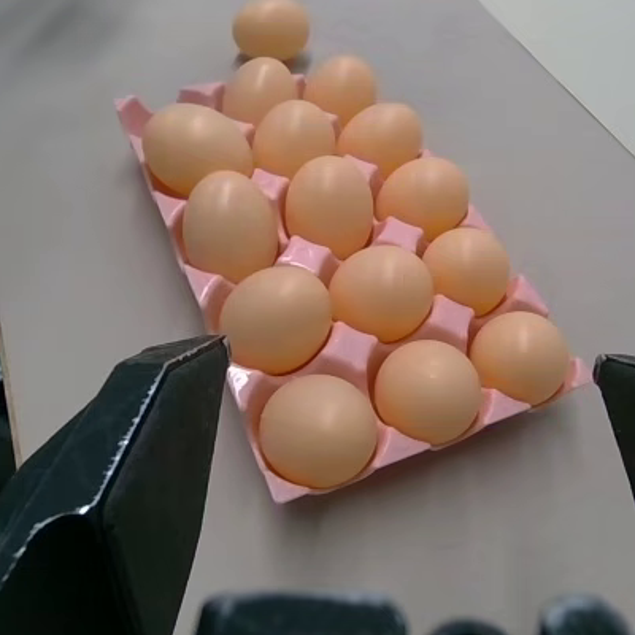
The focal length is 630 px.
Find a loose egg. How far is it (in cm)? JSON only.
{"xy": [270, 27], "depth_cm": 38.5}
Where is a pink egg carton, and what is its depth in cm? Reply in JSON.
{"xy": [208, 288], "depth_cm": 24.4}
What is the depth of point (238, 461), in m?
0.237
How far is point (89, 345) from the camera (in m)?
0.260
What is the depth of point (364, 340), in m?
0.240
